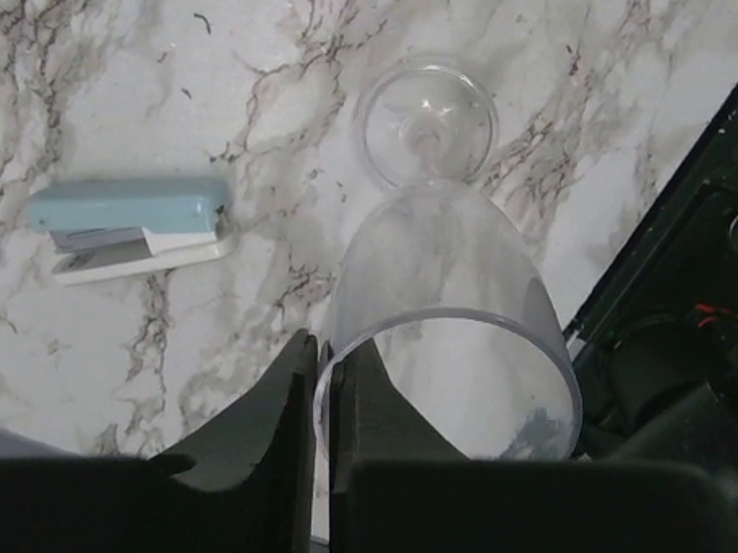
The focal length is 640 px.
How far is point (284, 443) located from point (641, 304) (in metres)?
0.317

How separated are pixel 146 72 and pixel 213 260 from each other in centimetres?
9.9

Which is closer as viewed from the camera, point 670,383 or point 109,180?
point 670,383

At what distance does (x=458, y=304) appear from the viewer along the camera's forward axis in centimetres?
11.7

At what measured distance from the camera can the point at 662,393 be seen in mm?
303

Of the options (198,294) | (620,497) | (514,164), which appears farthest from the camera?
(198,294)

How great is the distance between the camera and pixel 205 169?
0.334 meters

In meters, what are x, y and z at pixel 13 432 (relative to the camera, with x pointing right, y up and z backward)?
(-0.245, -0.107, -0.434)

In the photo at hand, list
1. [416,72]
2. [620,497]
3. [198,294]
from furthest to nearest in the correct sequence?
1. [198,294]
2. [416,72]
3. [620,497]

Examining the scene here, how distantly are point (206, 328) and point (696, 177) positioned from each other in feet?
0.931

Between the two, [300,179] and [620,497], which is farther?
[300,179]

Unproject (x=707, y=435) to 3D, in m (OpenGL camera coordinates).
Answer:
(0.132, -0.062, -0.249)

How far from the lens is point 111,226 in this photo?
0.321m

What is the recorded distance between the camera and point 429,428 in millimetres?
89

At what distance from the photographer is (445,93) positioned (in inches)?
12.16

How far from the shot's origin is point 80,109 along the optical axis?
0.321m

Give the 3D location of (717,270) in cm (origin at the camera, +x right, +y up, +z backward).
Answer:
(19.0, 0.4, -34.6)

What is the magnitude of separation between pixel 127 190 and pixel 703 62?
28.9cm

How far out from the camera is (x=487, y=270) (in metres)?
0.131

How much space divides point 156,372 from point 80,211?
0.125 m

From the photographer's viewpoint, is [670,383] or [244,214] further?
[244,214]

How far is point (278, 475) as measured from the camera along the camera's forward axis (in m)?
0.069

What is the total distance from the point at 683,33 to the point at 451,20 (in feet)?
0.351
